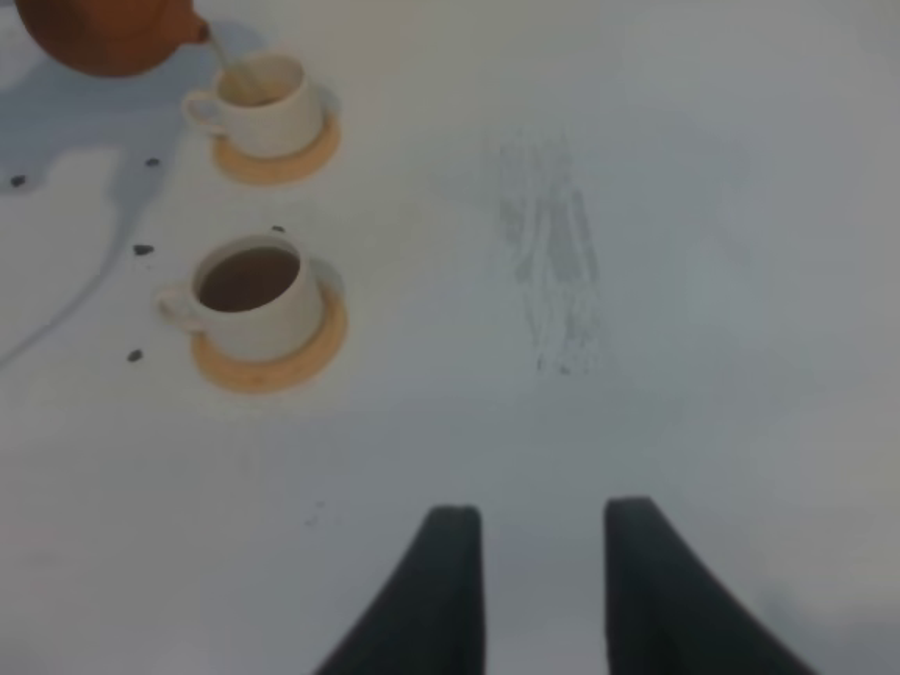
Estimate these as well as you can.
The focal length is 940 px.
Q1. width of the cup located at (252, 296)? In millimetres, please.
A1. 54 millimetres

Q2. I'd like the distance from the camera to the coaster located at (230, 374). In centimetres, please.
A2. 42.4 centimetres

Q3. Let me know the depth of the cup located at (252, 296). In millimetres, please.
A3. 424 millimetres

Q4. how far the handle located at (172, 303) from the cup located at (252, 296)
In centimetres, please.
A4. 3.7 centimetres

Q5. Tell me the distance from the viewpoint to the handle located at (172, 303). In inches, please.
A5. 16.9 inches

